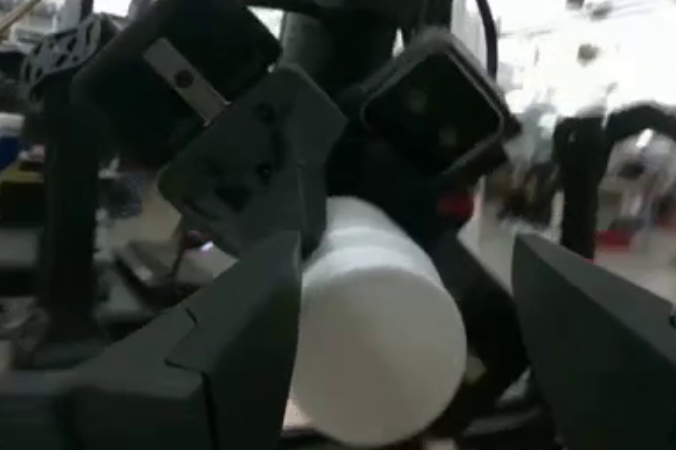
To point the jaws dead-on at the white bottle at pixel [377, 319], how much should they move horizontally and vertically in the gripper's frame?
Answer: left: 0.6 cm and down: 1.6 cm
